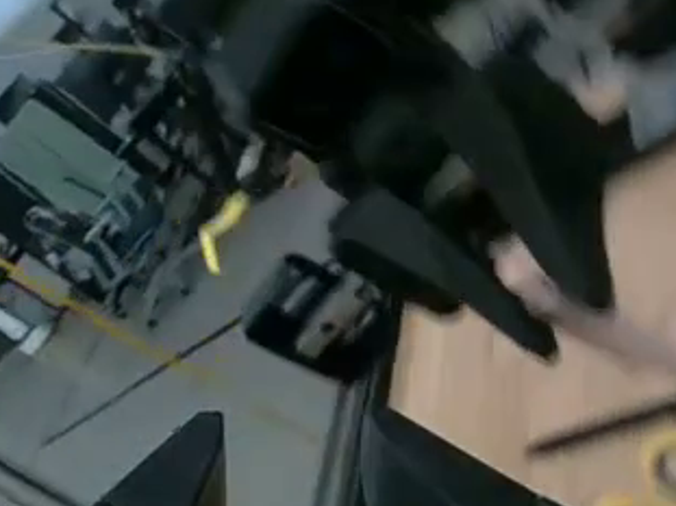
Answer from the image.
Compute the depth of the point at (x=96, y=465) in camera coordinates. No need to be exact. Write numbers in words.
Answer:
twelve feet
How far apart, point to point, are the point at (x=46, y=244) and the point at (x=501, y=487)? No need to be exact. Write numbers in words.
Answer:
sixteen feet
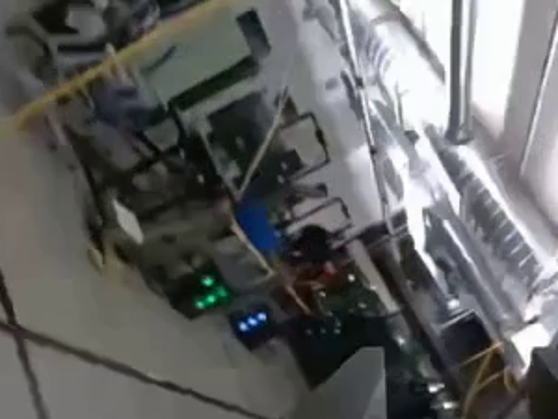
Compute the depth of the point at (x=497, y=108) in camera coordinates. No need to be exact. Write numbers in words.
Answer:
fifteen feet
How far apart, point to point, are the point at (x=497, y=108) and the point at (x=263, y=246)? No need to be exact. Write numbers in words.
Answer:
seven feet
